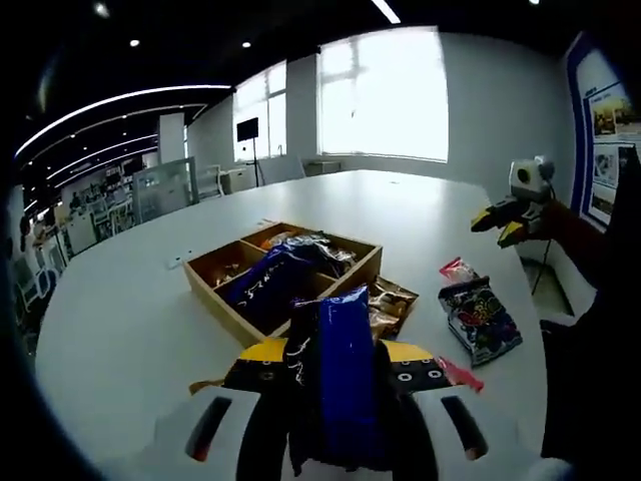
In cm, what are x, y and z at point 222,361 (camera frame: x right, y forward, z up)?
(-10.6, 16.1, -11.4)

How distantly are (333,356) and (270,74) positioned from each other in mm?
4118

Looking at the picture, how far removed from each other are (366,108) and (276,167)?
1.47m

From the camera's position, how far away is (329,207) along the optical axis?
64.0cm

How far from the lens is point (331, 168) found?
8.046 ft

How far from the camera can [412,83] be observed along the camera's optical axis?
5.648 feet

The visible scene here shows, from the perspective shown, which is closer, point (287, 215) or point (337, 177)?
point (287, 215)

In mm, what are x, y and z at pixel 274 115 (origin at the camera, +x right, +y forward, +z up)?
(-955, 2949, 2139)

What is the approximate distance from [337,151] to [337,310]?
9.207 feet

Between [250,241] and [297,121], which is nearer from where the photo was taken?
[250,241]

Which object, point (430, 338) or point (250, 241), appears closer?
point (430, 338)

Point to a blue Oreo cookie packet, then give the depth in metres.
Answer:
(347, 376), 0.077 metres

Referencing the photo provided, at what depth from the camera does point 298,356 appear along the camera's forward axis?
0.301ft

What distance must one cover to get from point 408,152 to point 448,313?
232.4cm

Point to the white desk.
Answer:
(111,302)

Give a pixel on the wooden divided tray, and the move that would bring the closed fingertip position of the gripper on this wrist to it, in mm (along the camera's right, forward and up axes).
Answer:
(227,319), offset (-98, 52, -22)

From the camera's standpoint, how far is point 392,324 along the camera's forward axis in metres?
0.20

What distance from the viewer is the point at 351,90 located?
2150 mm

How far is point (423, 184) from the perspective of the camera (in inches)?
44.66

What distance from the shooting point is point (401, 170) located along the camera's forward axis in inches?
87.12
